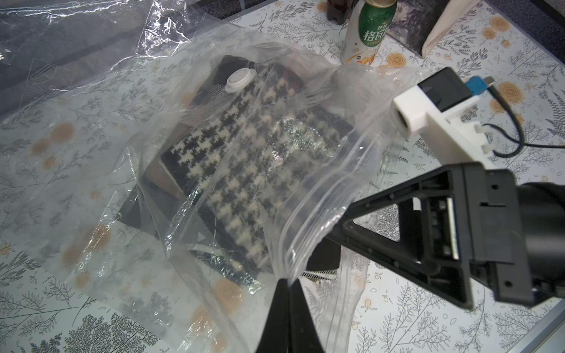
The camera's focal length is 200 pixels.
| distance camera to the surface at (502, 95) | 15 in |
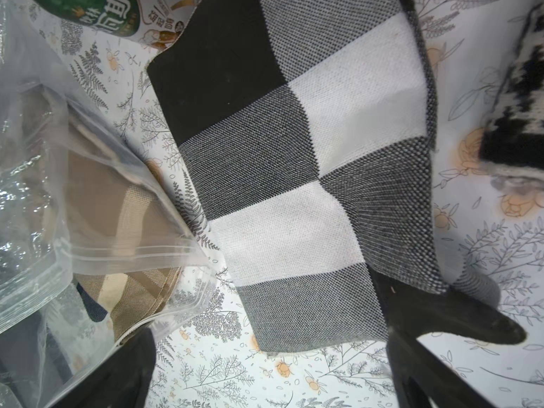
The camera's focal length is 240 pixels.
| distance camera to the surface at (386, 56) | 5 in |
